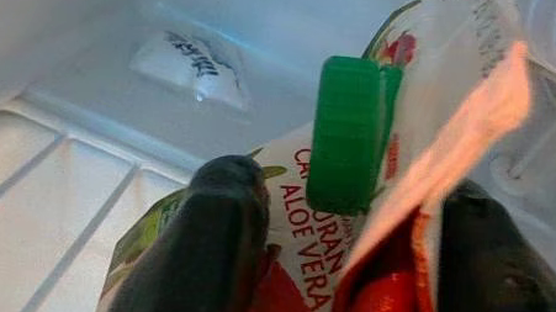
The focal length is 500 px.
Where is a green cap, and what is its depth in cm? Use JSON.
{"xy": [347, 133], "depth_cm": 8.5}
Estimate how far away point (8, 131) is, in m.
0.174
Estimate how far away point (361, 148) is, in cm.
8.4
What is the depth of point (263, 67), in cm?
28.5
